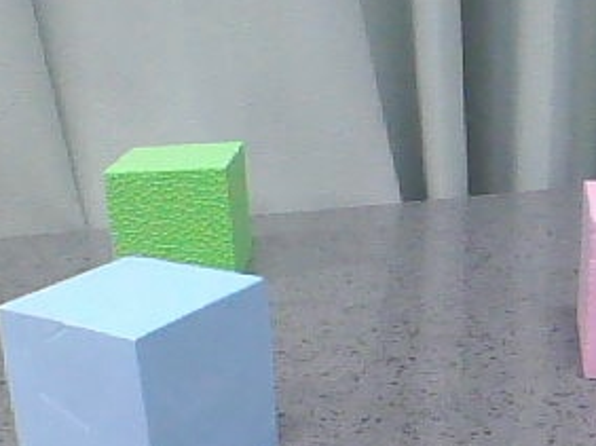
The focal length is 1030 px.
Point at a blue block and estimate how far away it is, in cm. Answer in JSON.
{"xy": [138, 360], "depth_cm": 28.3}
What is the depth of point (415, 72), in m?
0.63
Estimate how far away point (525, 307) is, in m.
0.45
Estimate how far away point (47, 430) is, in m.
0.32
